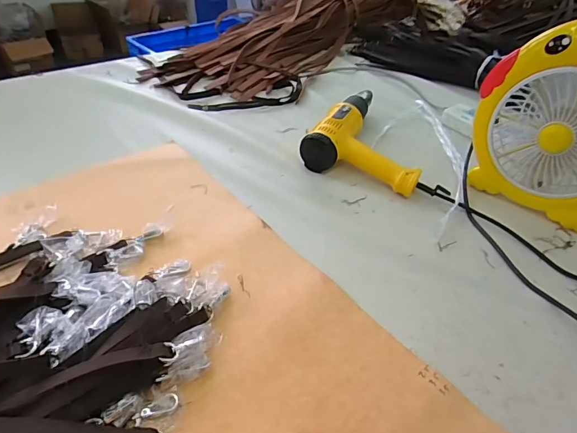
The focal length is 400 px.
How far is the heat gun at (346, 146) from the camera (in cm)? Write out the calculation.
Edges: (344, 99), (407, 197)
Physical span ≈ 21.5 cm
Span in the image = √((407 - 344)² + (197 - 99)²) = 117 px
Depth = focal length × physical span / span in the image = 400 × 21.5 / 117 = 73.5 cm
